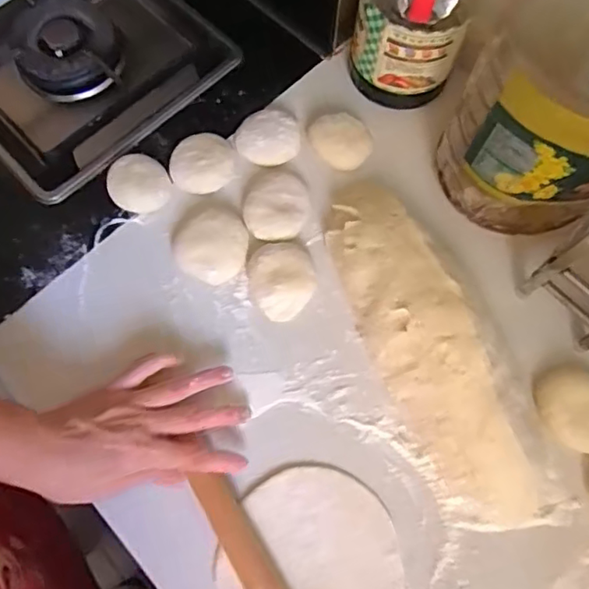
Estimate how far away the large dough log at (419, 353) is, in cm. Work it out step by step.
Edges: (349, 182), (520, 525)
Real size ≈ 34.1 cm
Size in the image = √((520 - 349)² + (525 - 182)²) = 383 px
Focal length ≈ 580 px
Distance from the camera = focal length × real size / size in the image = 580 × 34.1 / 383 = 51.6 cm
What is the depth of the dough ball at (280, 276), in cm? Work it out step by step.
Edges: (280, 241), (280, 323)
Real size ≈ 7.9 cm
Size in the image = 323 - 241 = 82 px
Distance from the camera = focal length × real size / size in the image = 580 × 7.9 / 82 = 55.9 cm
